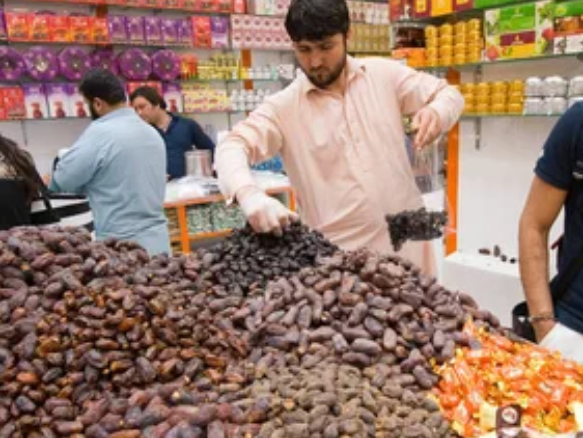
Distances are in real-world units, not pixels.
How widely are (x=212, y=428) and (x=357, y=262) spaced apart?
0.80 m

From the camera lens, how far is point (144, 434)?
106 cm

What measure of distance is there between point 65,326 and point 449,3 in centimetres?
342

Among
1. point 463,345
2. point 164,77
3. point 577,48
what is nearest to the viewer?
point 463,345

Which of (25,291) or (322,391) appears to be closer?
(322,391)

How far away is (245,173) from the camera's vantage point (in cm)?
208

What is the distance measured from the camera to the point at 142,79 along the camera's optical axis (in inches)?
273

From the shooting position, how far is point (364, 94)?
7.45ft

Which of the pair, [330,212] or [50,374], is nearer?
[50,374]

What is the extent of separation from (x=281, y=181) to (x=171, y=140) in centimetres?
113

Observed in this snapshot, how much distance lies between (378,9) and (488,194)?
5275mm

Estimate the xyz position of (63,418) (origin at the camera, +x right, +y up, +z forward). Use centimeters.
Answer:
(-46, -41, 121)

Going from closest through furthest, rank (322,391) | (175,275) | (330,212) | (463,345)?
(322,391) < (463,345) < (175,275) < (330,212)

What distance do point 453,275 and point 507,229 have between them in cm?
88

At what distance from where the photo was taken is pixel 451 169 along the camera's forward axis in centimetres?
450

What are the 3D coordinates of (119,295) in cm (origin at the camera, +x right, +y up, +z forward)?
(-41, -19, 144)

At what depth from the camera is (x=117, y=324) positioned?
1378mm

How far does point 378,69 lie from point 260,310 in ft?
3.84

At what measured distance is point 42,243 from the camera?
5.46 feet

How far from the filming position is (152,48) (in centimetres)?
708

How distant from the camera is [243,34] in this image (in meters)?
7.54

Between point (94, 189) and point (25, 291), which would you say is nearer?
point (25, 291)

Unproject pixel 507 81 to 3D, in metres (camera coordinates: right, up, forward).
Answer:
(1.38, 0.86, 3.74)
